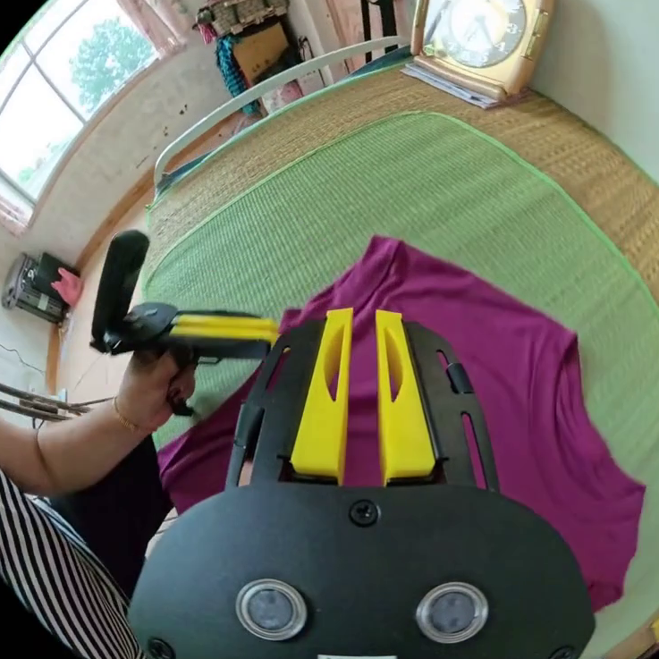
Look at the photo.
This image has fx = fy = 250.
Question: I want to know how far the spot at (503, 368) is from the camera. Round it.
Answer: 20 cm

Question: From where this photo was taken, how far away is the spot at (489, 414)? Round it.
Answer: 19 cm

Question: Report the depth value at the spot at (277, 316). Round it.
Answer: 31 cm

Question: Can you tell how far the spot at (460, 309) is from the camera? Round it.
Answer: 23 cm

Question: please estimate depth for the spot at (415, 441)
Round it.
Answer: 6 cm

Question: Camera-to-spot at (402, 276) range? Round it.
Answer: 26 cm

Question: Find the distance between the spot at (545, 180) and the camera. Round it.
Answer: 23 cm

